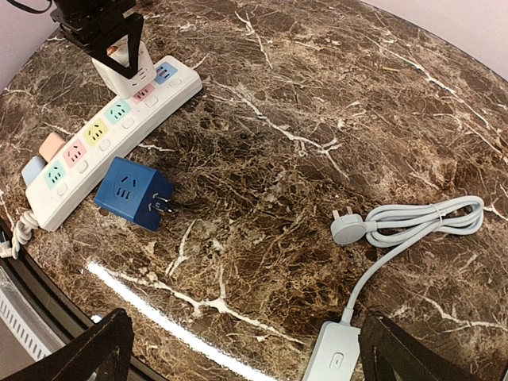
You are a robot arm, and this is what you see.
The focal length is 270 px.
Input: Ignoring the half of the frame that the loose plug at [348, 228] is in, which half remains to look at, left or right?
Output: Left.
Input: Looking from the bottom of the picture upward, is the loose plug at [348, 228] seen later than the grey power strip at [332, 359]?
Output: Yes.
